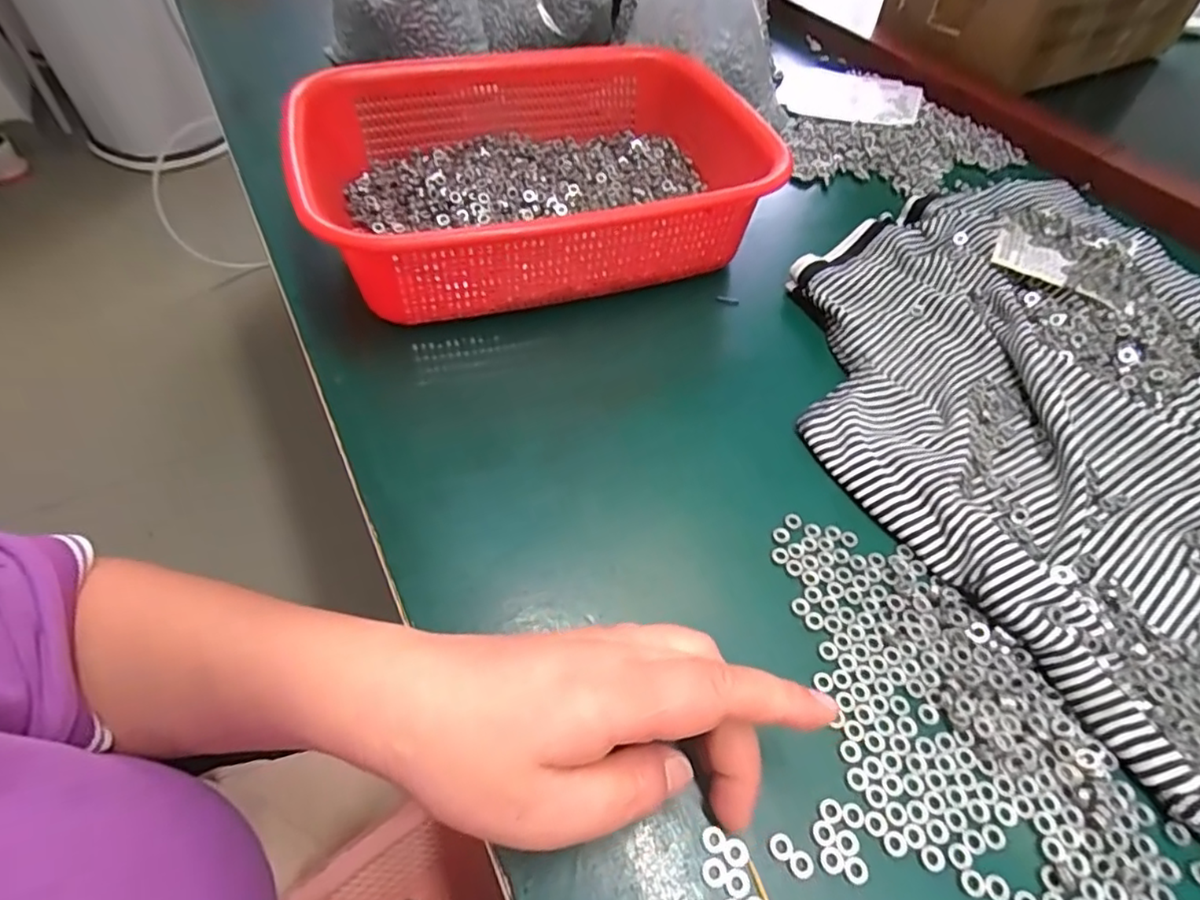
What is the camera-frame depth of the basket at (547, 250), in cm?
40.7
